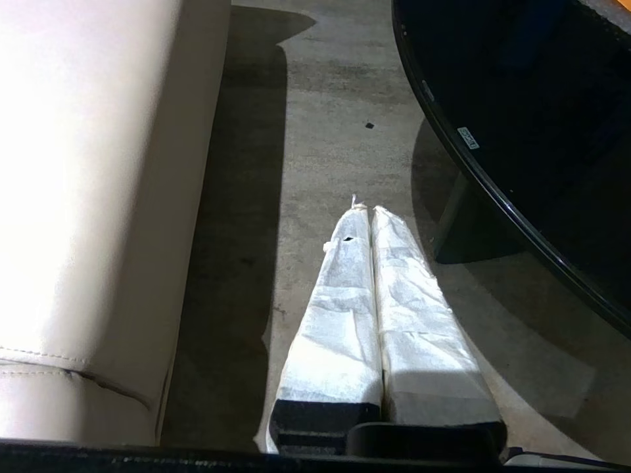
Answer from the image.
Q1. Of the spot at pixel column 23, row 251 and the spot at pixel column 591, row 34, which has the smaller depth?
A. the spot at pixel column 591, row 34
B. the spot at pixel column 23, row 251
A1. B.

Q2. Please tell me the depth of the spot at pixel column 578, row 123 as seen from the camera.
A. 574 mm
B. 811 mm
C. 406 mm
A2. C.

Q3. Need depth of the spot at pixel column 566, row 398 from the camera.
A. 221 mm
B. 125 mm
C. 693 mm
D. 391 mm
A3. C.

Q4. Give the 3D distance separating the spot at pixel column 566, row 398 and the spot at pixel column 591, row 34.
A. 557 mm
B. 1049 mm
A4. A.

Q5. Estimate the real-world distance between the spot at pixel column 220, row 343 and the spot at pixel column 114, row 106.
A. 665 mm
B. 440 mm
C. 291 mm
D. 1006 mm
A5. B.

